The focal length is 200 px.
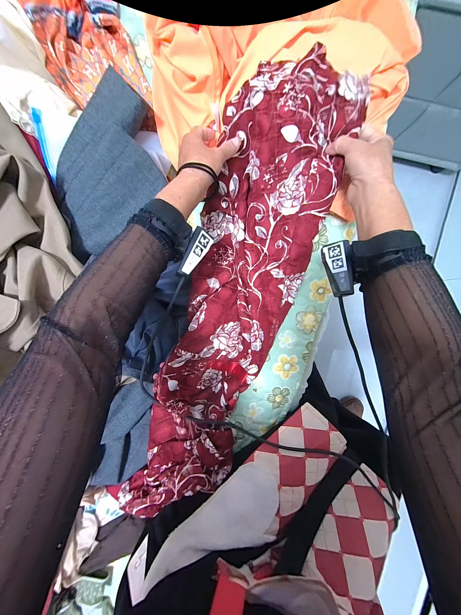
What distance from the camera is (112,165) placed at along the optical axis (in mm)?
297

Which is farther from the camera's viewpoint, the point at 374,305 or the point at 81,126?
the point at 81,126

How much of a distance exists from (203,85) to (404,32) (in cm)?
37.6

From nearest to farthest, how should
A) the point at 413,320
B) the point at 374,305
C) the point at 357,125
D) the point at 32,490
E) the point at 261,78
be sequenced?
the point at 32,490
the point at 413,320
the point at 374,305
the point at 357,125
the point at 261,78

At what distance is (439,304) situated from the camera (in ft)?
0.599

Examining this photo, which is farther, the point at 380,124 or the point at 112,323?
the point at 380,124

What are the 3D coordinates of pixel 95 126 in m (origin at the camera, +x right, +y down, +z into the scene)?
(-0.209, -0.279, 0.307)

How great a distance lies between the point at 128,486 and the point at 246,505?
214mm

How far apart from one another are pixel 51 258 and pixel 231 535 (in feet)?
1.604

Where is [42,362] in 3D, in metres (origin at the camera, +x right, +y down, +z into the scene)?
(-0.131, 0.038, 0.139)

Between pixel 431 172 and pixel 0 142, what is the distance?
127.8cm

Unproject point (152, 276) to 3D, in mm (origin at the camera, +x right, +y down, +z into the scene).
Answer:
(-87, -34, 220)

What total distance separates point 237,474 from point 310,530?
0.153 m

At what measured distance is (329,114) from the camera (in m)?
0.282

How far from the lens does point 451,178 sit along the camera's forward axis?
30.06 inches

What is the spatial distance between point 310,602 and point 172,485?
0.712 ft

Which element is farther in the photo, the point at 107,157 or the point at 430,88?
the point at 430,88

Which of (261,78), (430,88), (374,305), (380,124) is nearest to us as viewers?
(374,305)

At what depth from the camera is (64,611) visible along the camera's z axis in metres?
0.382

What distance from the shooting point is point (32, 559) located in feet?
0.323

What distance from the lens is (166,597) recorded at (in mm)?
305

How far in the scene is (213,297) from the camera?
13.64 inches

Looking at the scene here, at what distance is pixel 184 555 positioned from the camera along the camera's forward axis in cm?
29.0
